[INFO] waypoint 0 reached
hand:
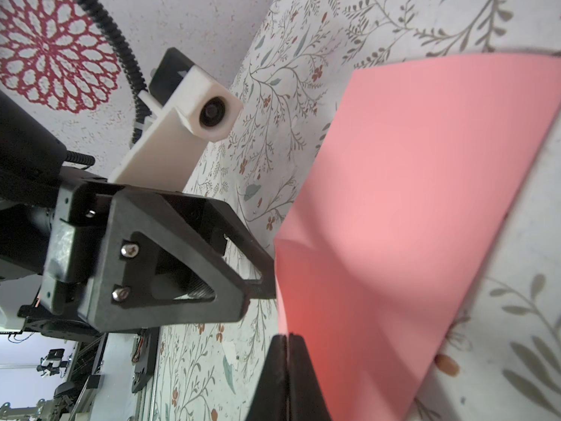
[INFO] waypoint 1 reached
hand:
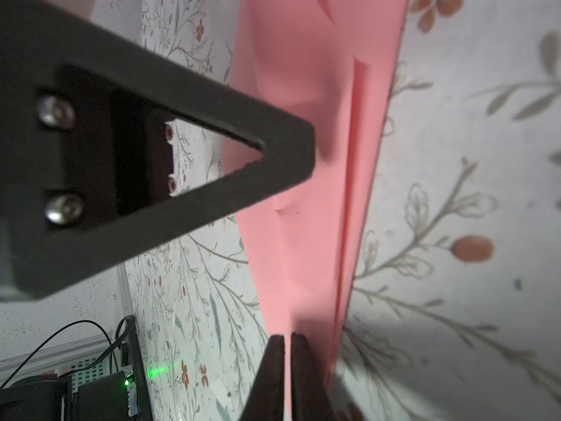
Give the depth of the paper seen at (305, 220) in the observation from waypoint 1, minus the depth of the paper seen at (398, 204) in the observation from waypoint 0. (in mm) -20 millimeters
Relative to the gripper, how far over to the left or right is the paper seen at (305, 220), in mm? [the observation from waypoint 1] 7 millimeters right
